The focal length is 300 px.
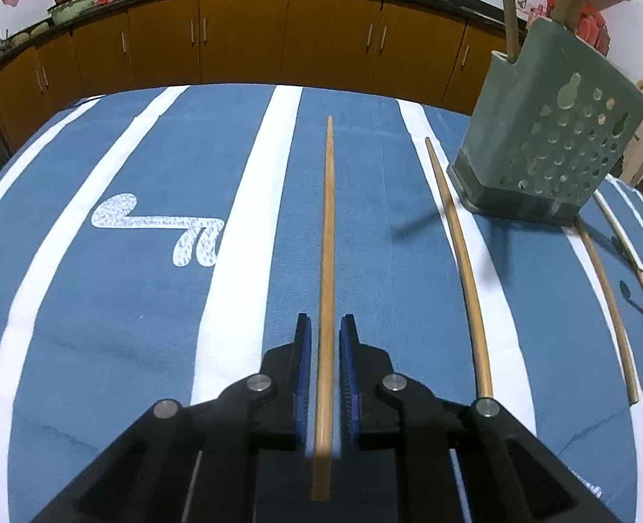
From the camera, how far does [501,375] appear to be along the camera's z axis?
125 mm

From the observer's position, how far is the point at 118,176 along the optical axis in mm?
184

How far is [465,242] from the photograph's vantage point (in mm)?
178

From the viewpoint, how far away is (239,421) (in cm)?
6.4

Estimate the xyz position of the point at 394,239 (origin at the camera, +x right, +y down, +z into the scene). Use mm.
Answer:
(42, -12, 172)

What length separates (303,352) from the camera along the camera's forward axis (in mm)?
98

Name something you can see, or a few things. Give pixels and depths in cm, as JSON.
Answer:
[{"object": "green perforated utensil holder", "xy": [549, 125], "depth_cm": 13.5}, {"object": "wooden chopstick", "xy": [327, 225], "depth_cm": 17.3}]

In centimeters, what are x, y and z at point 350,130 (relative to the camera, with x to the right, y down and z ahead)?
(2.5, -11.2, 24.4)

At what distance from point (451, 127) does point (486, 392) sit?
0.27m

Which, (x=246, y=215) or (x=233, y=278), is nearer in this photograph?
(x=233, y=278)

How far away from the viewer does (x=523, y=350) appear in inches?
5.27

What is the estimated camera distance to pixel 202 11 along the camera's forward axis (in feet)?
2.90

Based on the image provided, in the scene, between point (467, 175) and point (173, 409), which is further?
point (467, 175)

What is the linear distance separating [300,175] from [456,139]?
17.3cm

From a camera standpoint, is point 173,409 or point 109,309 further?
point 109,309

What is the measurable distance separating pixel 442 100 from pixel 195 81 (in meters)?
1.19

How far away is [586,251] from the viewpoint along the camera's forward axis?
0.628 feet

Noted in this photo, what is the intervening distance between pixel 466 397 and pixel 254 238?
13.5 centimetres
